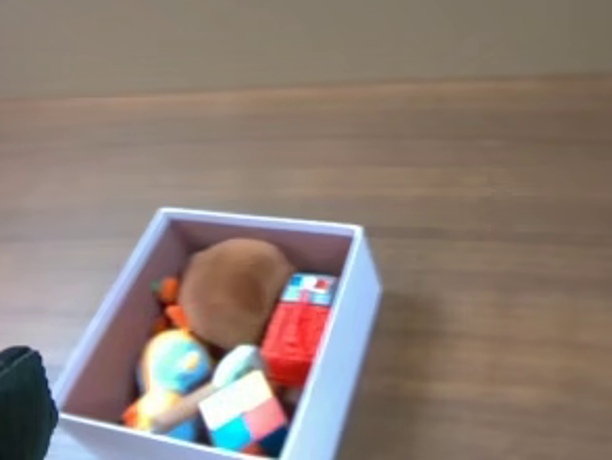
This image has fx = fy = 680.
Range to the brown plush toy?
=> 54.1 cm
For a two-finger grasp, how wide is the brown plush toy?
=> 7.5 cm
